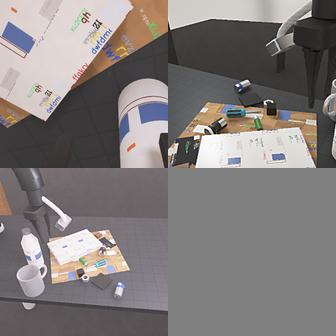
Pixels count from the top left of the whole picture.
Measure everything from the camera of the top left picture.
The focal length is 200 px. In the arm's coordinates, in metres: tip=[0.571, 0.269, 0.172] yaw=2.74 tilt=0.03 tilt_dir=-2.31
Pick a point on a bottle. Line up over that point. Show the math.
Bottle: at (142, 151)
Going straight down, the gripper lands at: (115, 57)
Gap right in the image ~ 0.017 m
Gap up in the image ~ -0.030 m
Image right, in the arm's axes = (cos(yaw), sin(yaw)) = (cos(2.74), sin(2.74)) = (-0.920, 0.391)
Image up, in the arm's axes = (-sin(yaw), cos(yaw)) = (-0.391, -0.920)
Move = gap right * image right + gap up * image up = 0.017 * (-0.920, 0.391) + (-0.030) * (-0.391, -0.920) = (-0.004, 0.034) m
Goal = tip + move = (0.571, 0.269) + (-0.004, 0.034) = (0.567, 0.303) m
Length of the move = sqrt((-0.004)**2 + 0.034**2) = 0.034 m
Lined up already (within 0.02 m)? 0.034 >= 0.02, so no
